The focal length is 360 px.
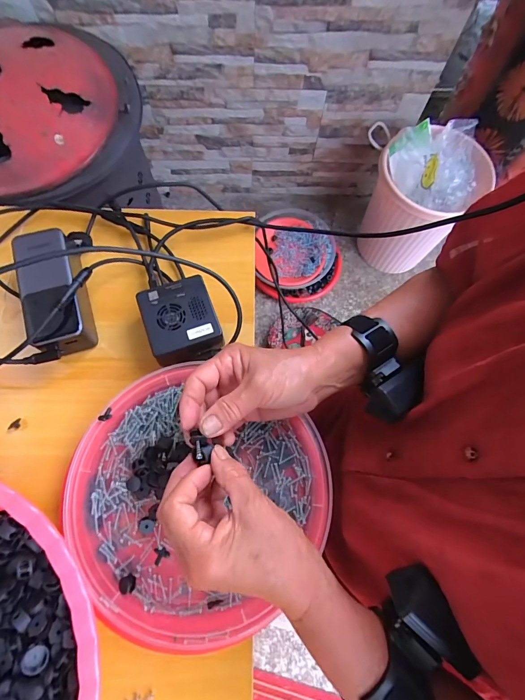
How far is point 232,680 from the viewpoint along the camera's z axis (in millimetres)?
309

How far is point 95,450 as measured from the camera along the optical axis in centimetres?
33.9

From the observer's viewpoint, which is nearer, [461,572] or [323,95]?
[461,572]

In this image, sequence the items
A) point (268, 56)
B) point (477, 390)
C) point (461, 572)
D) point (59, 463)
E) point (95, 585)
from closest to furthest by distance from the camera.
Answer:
point (461, 572) → point (477, 390) → point (95, 585) → point (59, 463) → point (268, 56)

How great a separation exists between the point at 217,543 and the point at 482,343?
0.230 meters

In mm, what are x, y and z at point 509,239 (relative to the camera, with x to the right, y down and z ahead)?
(186, -84, 269)

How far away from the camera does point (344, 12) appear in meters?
0.672

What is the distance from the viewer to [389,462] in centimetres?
31.6

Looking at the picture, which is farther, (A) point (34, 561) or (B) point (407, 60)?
(B) point (407, 60)

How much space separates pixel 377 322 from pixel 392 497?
0.151 metres

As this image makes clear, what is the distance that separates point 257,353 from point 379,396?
4.65 inches

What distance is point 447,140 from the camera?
0.835m

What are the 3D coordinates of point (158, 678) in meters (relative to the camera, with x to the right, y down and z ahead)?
(-0.090, 0.285, 0.309)

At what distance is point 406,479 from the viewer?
296 mm

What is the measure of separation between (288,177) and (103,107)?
58.7 cm

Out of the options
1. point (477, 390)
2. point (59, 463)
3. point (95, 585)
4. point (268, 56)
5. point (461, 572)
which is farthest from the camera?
point (268, 56)

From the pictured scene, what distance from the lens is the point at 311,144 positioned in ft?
3.073

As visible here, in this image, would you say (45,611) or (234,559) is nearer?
(234,559)

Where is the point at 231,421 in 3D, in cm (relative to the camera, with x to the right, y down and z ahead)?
(-2.4, 5.5, 27.6)

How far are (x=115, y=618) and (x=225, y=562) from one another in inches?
6.02

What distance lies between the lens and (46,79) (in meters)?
0.534

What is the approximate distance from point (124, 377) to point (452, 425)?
0.324m

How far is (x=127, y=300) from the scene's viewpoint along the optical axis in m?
0.422
